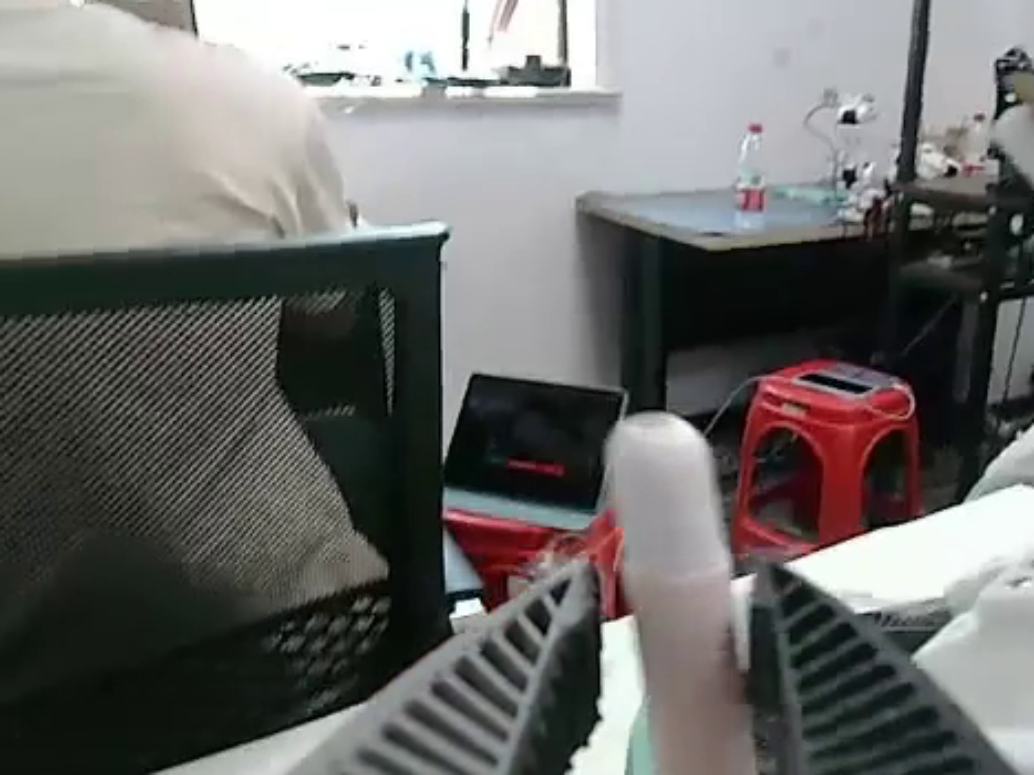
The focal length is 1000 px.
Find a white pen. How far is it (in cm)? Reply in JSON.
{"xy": [676, 610], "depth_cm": 12.8}
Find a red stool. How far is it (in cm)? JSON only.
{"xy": [835, 435], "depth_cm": 198.5}
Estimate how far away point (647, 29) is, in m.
2.504
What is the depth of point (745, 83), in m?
2.676
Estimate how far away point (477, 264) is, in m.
2.434
